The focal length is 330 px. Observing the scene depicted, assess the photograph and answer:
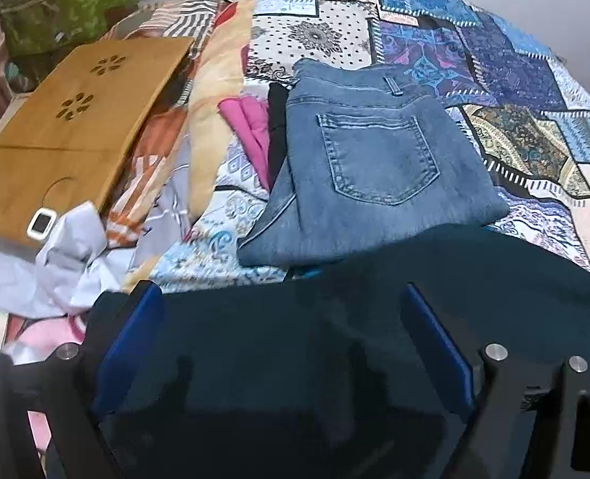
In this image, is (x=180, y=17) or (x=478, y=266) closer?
(x=478, y=266)

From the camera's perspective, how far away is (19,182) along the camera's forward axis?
0.365 meters

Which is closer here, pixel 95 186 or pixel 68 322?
pixel 68 322

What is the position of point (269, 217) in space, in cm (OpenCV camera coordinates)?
(-2.5, -2.1, 31.3)

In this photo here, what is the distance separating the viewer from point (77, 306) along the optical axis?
31.2 centimetres

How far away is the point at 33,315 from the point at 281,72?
52.9 cm

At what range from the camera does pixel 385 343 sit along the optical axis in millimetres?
186

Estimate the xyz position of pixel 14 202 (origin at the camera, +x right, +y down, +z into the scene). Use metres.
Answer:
(-0.416, -0.038, 0.347)

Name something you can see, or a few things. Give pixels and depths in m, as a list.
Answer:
- patchwork bedspread (517, 131): 0.356 m
- wooden lap desk (80, 131): 0.417 m

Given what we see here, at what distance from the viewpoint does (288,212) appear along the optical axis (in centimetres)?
30.8

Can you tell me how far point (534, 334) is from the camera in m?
0.178

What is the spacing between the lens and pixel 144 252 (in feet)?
1.177

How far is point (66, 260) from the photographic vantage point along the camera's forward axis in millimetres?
308

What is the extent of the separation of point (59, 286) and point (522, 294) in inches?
17.60

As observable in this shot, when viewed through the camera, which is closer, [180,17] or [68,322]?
[68,322]

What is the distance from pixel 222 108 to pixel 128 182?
176 mm

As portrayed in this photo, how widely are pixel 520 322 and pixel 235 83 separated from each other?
45.4cm

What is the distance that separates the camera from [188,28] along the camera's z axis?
0.627 meters
